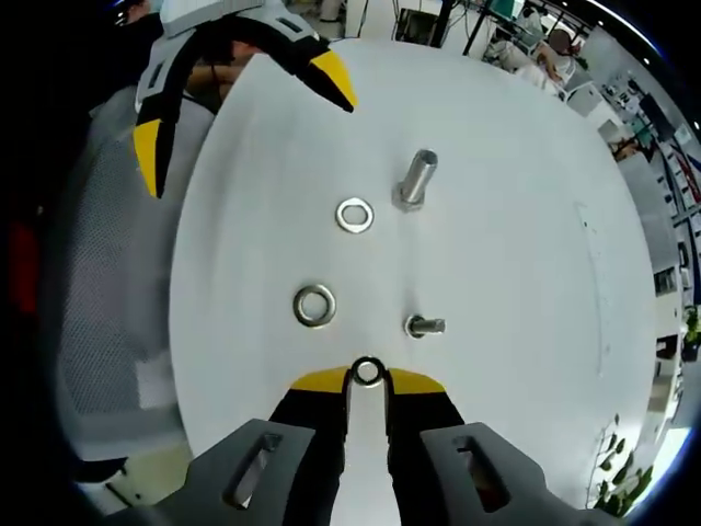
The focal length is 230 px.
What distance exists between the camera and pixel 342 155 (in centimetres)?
22.9

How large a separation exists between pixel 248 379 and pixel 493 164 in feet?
1.194

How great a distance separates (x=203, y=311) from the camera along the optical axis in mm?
180

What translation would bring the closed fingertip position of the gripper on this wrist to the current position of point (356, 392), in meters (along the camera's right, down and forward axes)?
(-0.006, 0.042, 0.048)

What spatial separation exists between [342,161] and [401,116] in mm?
114

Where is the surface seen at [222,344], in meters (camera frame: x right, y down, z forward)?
(-0.122, 0.068, 0.175)

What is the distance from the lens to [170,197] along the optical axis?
209 millimetres

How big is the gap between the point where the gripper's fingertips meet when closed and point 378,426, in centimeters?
8.6

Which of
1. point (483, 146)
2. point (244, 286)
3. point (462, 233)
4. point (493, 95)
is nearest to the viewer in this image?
point (244, 286)

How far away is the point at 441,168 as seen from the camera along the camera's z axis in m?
0.234

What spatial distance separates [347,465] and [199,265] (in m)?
0.235

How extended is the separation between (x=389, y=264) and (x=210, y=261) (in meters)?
0.170

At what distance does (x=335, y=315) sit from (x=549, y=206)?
1.046ft

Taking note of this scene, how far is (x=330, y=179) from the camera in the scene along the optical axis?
220 mm

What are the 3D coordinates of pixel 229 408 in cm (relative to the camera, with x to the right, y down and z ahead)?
(-11.8, 12.8, 16.0)

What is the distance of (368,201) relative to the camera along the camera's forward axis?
216 millimetres

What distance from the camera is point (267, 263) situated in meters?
0.195

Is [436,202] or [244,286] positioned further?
[436,202]

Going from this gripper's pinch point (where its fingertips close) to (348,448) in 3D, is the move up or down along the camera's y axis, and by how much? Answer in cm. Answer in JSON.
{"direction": "down", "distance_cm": 9.7}

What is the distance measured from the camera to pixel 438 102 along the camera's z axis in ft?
0.886

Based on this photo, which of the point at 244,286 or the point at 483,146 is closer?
the point at 244,286

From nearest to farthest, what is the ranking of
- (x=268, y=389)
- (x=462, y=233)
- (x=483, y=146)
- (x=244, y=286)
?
(x=268, y=389), (x=244, y=286), (x=462, y=233), (x=483, y=146)

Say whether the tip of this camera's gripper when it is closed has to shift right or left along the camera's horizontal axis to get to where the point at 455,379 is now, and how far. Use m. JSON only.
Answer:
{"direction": "right", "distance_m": 0.083}

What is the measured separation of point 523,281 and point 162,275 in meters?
0.411

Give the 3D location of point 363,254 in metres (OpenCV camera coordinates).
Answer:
(0.004, -0.012, 0.203)

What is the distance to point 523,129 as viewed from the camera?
0.280 metres
